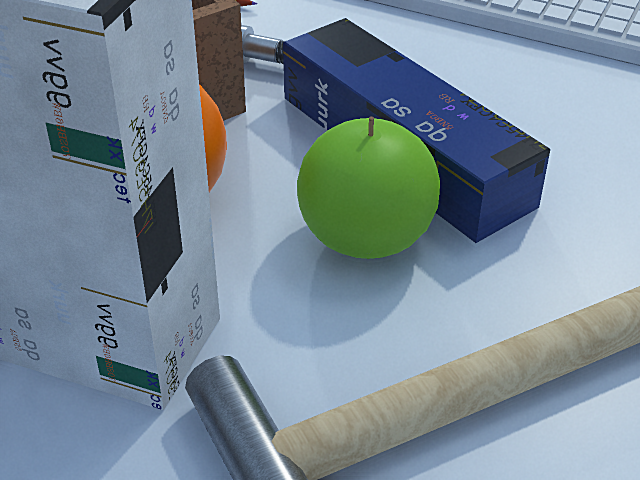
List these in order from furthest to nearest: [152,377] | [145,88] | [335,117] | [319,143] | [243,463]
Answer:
1. [335,117]
2. [319,143]
3. [152,377]
4. [243,463]
5. [145,88]

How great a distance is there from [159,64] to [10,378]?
0.185m

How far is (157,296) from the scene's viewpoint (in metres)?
0.418

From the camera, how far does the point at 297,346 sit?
0.485m

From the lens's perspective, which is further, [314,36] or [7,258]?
[314,36]

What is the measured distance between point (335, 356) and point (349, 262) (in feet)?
0.217

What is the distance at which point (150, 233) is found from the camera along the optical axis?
0.397 m

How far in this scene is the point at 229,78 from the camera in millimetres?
609

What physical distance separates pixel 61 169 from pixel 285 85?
27.9 centimetres

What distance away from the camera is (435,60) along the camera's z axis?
67.9 cm

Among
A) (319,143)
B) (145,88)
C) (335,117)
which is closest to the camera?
(145,88)

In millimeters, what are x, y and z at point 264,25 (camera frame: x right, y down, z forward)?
(-39, -152, 712)

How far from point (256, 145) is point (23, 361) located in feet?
0.667

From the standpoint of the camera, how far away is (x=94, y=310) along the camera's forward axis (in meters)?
0.425

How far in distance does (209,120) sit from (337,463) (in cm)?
19.7

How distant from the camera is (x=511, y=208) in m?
0.544

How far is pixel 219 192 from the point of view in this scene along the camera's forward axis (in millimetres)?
573

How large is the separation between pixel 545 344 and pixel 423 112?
164 mm

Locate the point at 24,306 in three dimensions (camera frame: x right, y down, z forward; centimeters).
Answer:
(-13.0, 2.9, 44.2)

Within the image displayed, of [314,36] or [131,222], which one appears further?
[314,36]

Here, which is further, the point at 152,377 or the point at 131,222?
the point at 152,377

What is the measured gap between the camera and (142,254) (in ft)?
1.293

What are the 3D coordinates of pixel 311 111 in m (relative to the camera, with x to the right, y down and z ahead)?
(-0.005, -0.079, 0.622)
